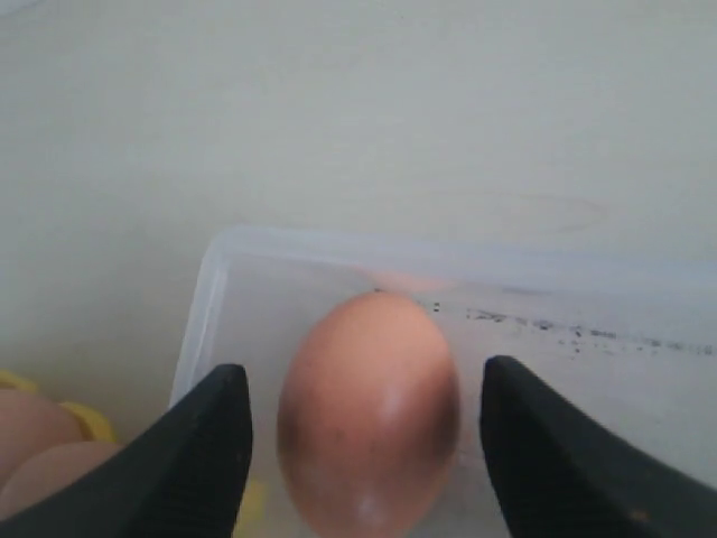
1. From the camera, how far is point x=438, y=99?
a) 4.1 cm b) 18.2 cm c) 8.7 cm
b
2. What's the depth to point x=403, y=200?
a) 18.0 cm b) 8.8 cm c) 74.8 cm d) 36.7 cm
a
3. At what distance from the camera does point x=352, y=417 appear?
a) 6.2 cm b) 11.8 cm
b
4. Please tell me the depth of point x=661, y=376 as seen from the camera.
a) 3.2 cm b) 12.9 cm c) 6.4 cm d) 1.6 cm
b
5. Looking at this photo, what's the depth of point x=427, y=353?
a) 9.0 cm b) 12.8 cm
b
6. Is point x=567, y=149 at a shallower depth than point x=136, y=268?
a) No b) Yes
b
